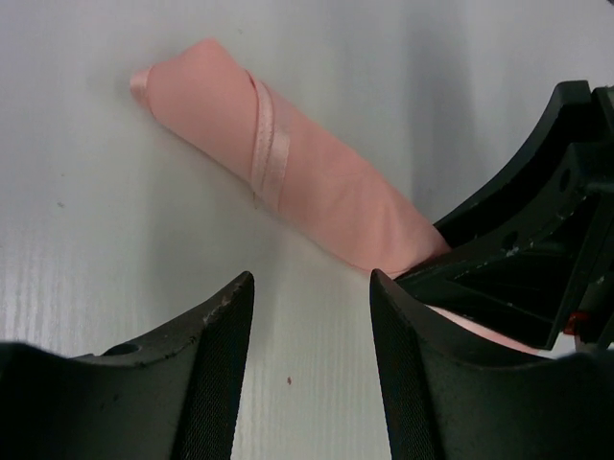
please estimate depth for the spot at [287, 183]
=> about 177 mm
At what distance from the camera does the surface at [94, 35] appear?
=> about 167 mm
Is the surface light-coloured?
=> Yes, the surface is a pale grey or off-white.
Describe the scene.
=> A pink, folded strip of what looks like cloth lies diagonally across a pale, plain surface. Two dark gripper fingers reach in from the bottom edge, and a black, ridged mechanical part on the right overlaps the pink strip.
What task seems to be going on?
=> Handling or folding a piece of fabric.
